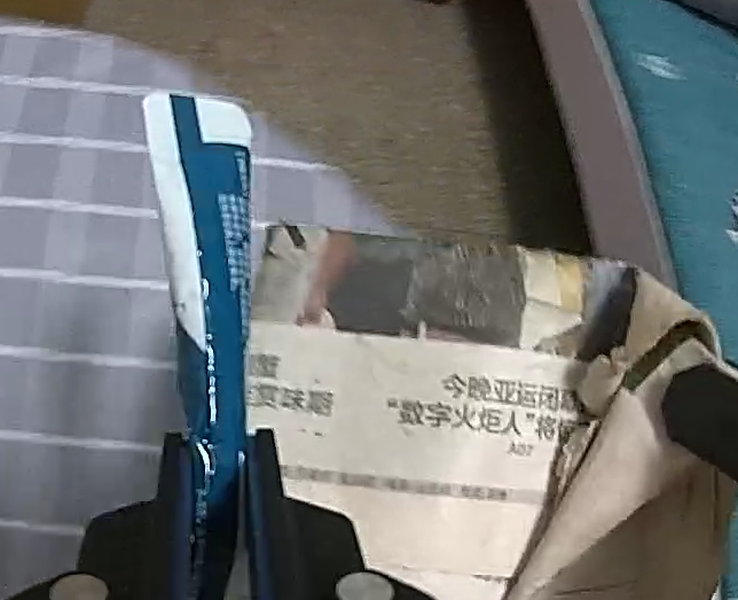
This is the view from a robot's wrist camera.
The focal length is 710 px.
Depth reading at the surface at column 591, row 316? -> About 177 millimetres.
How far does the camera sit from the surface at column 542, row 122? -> About 1455 millimetres.
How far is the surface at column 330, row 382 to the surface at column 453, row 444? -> About 33 millimetres.
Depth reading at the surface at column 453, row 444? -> About 165 millimetres.
